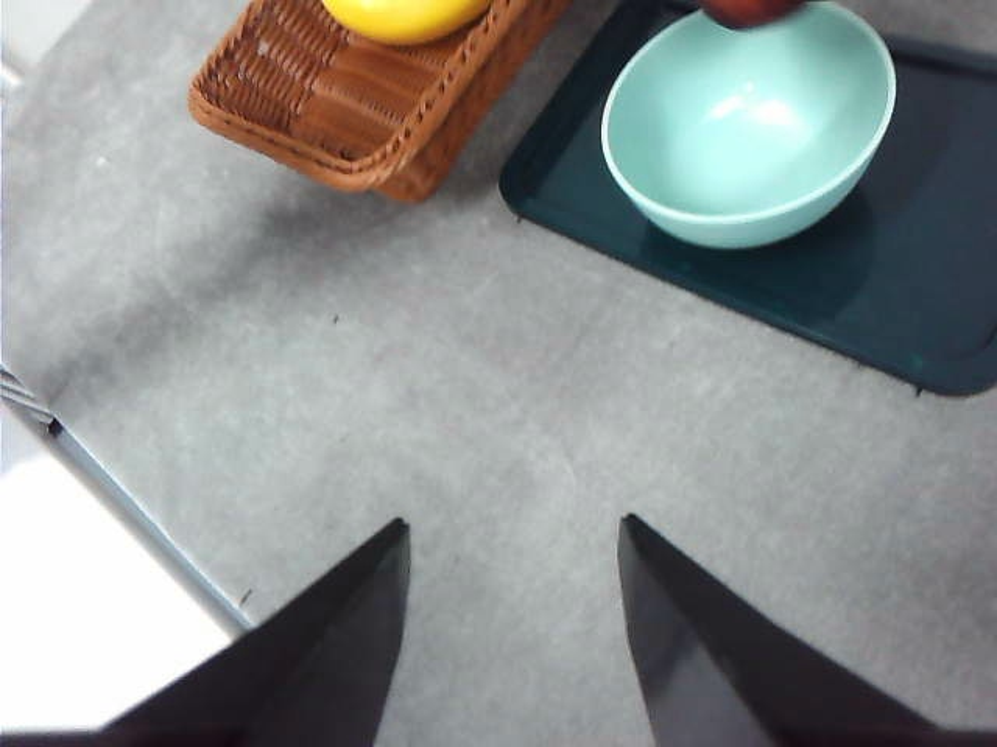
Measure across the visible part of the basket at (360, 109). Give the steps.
Actual size ≈ 19.2 cm
Edges: (187, 101), (496, 101)
Size in the image = 496 - 187 = 309 px
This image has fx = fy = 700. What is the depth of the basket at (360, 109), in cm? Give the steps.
Depth = focal length * actual size / size in the image = 700 * 19.2 / 309 = 43.5 cm
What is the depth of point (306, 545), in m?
0.361
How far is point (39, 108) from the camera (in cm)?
63.3
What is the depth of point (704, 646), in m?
0.080
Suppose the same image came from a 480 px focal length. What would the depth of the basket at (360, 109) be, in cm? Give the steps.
Depth = focal length * actual size / size in the image = 480 * 19.2 / 309 = 29.8 cm
